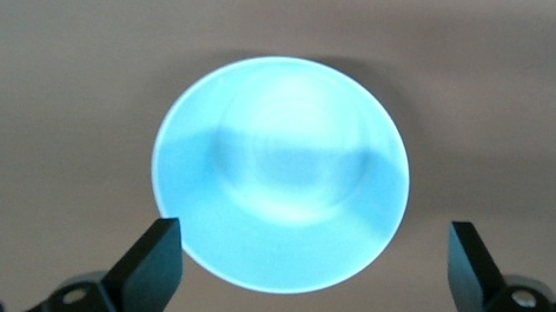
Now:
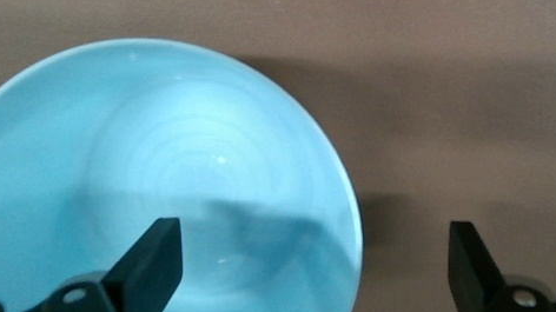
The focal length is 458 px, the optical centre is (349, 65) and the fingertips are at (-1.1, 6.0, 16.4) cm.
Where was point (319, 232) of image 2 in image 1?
[378, 159]
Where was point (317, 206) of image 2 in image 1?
[376, 142]
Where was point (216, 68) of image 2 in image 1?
[303, 67]
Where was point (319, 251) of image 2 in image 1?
[380, 172]
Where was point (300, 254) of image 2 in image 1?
[365, 174]
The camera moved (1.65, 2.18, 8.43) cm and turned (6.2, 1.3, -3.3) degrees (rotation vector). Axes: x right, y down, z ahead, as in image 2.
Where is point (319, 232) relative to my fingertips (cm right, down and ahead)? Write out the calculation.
Match in image 1: (378, 159)
Lens distortion: small
Without the rotation = (378, 159) rotated by (-6.2, -1.3, 3.3) degrees = (361, 213)
Parallax in x = 361 - 319 = 42 px
Pixels from centre = 361 - 349 = 12 px
Depth = (focal length · move right - pixels from centre · move ahead) / parallax = (458 · 1.65 - 12 · 8.43) / 42 = (755.7 - 101.16) / 42 = 654.54 / 42 = 15.6 cm
Right of the camera = (x - centre x) · depth / focal length = (319 - 349) · 15.6 / 458 = -1.0 cm
Down from the camera = (y - centre y) · depth / focal length = (232 - 65) · 15.6 / 458 = 5.7 cm
Offset = (right, down, depth) - fingertips = (-1.0, 5.7, 15.6) - (-1.1, 6.0, 16.4) = (0.1, -0.3, -0.8) cm
Would the fingertips close on that exact spot? yes
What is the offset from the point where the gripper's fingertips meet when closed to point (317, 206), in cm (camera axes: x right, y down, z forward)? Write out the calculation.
Match in image 1: (376, 142)
Lens distortion: small
Without the rotation = (376, 142) rotated by (-6.2, -1.3, 3.3) degrees = (360, 195)
Parallax in x = 360 - 317 = 43 px
Pixels from centre = 360 - 349 = 11 px
Depth = (focal length · move right - pixels from centre · move ahead) / parallax = (458 · 1.65 - 11 · 8.43) / 43 = (755.7 - 92.73) / 43 = 662.97 / 43 = 15.4 cm
Right of the camera = (x - centre x) · depth / focal length = (317 - 349) · 15.4 / 458 = -1.1 cm
Down from the camera = (y - centre y) · depth / focal length = (206 - 65) · 15.4 / 458 = 4.7 cm
Offset = (right, down, depth) - fingertips = (-1.1, 4.7, 15.4) - (-1.1, 6.0, 16.4) = (0.0, -1.3, -1.0) cm
Would the fingertips close on that exact spot? maybe
